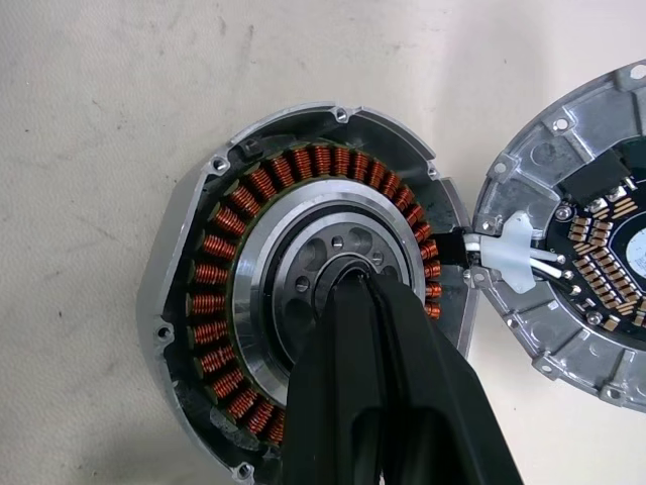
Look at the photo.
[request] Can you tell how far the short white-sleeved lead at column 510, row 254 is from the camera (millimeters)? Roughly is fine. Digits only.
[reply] 117
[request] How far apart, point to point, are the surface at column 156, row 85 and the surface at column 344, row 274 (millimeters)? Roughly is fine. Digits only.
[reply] 68
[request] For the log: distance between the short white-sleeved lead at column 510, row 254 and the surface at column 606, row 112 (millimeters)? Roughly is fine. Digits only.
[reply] 43
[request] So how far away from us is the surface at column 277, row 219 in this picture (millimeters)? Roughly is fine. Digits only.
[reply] 93
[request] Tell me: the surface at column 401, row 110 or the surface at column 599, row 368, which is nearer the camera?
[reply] surface at column 599, row 368
